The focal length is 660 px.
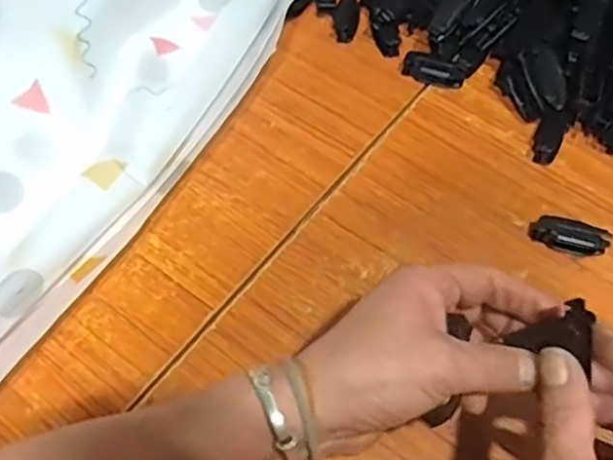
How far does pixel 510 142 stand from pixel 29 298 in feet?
1.161

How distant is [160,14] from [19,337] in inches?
10.72

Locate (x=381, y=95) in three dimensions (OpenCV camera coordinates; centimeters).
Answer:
(5.9, -10.5, 51.9)

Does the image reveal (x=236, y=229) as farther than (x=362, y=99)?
No

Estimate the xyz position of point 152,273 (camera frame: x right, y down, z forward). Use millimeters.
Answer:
(-102, 29, 439)

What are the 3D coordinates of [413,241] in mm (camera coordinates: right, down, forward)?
(74, 8, 455)

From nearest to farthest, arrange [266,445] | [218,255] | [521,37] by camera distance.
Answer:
1. [266,445]
2. [218,255]
3. [521,37]

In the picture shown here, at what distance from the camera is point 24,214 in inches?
18.11

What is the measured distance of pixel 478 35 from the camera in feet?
1.661

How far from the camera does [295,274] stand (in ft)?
1.435

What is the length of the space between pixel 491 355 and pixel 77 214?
0.271m

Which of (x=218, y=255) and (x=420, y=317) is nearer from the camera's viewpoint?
(x=420, y=317)

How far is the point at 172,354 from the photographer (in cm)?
41.2

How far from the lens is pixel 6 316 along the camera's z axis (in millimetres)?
399

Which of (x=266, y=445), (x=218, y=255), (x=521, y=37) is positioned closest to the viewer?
(x=266, y=445)

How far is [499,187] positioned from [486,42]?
0.118m

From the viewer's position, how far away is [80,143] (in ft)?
1.571

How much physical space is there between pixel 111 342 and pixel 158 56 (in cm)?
22.9

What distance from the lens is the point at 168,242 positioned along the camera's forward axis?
1.482 ft

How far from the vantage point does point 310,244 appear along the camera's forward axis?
44.8 centimetres

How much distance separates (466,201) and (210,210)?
183mm

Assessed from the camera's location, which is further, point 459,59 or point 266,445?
point 459,59

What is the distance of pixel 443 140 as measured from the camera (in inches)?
19.57
